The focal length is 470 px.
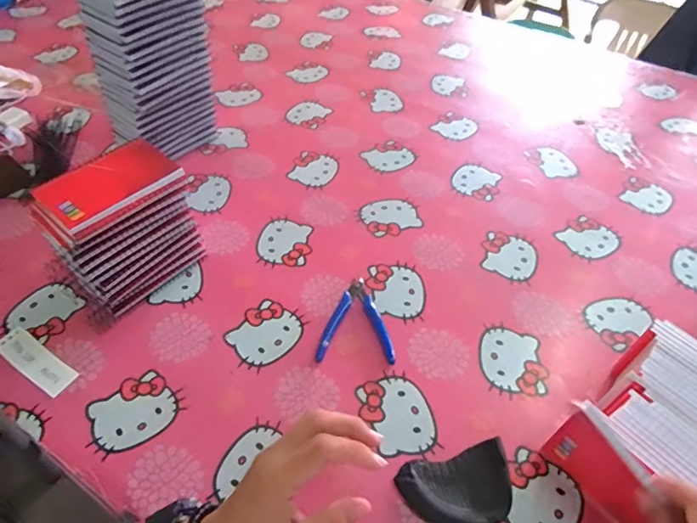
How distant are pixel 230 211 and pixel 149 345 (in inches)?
8.87

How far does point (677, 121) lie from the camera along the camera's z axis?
0.869 m

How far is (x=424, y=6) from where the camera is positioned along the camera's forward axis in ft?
3.942

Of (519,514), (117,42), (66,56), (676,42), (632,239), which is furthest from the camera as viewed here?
(676,42)

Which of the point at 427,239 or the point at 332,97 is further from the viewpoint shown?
the point at 332,97

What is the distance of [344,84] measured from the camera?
0.916 m

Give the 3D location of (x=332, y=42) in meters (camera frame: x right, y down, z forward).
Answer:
(-0.034, -0.479, 1.035)

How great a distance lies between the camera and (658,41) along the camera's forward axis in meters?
1.592

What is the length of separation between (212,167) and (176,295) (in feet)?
0.796

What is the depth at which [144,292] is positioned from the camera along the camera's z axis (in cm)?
56.0

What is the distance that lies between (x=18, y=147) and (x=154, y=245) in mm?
403

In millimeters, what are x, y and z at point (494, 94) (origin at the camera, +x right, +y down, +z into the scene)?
(281, -322, 915)

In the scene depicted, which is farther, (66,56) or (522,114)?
(66,56)

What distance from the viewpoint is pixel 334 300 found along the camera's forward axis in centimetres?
57.4

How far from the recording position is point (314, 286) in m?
0.590

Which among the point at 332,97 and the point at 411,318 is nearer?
the point at 411,318

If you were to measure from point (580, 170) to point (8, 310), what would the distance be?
82.2cm

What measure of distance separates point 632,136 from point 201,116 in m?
0.736

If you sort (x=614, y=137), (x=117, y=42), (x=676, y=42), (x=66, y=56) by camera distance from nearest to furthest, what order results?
(x=117, y=42) < (x=614, y=137) < (x=66, y=56) < (x=676, y=42)

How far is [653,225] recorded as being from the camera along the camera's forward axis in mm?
683

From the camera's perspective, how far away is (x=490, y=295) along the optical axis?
0.589 meters

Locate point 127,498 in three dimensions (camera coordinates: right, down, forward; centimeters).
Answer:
(-19.8, 21.3, 42.5)

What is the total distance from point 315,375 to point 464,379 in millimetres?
161
